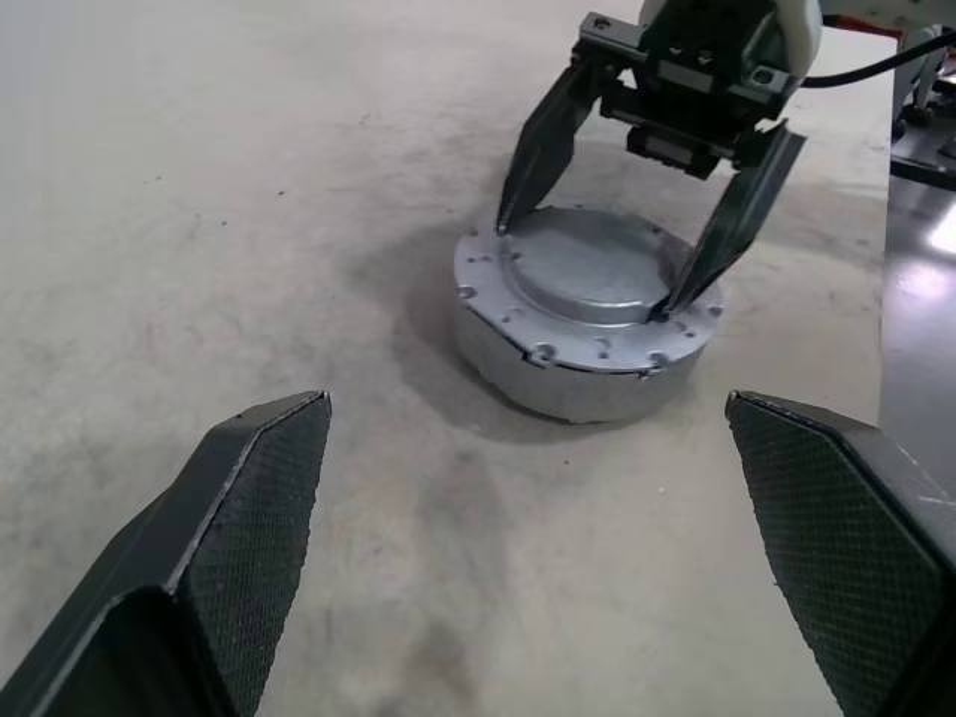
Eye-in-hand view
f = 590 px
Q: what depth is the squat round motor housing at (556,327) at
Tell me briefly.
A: The distance from the camera to the squat round motor housing at (556,327) is 7.2in.
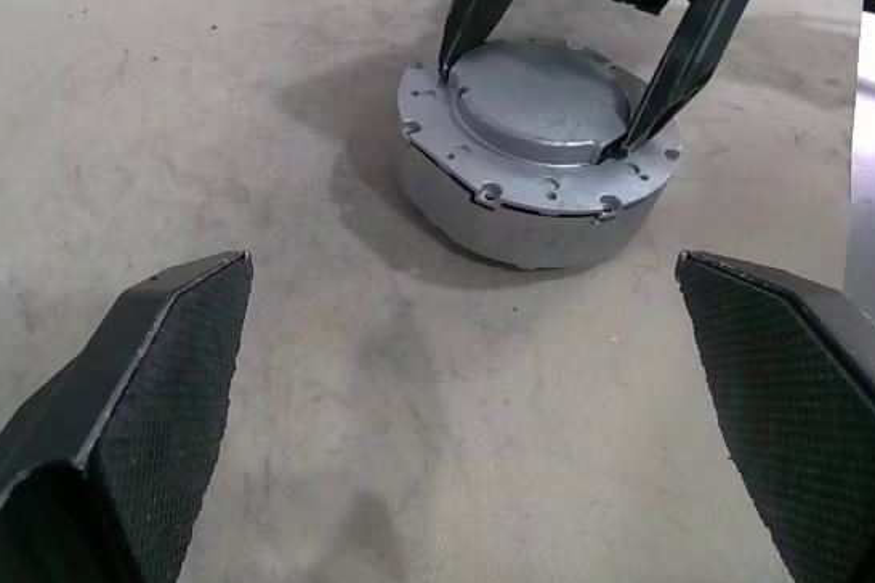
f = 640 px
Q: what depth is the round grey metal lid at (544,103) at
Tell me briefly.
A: The distance from the camera to the round grey metal lid at (544,103) is 7.9in.
